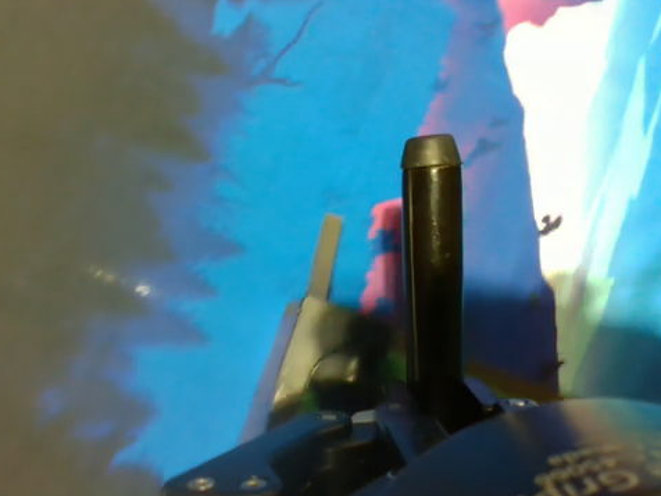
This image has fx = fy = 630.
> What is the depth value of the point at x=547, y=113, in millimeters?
About 350 millimeters.
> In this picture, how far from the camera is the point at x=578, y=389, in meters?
About 0.341 meters.
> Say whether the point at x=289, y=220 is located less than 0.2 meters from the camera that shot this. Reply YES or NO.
NO.
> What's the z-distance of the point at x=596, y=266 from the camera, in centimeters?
About 34.8 centimeters.
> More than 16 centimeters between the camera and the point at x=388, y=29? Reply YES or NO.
YES.
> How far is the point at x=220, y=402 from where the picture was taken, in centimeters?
About 30.7 centimeters.
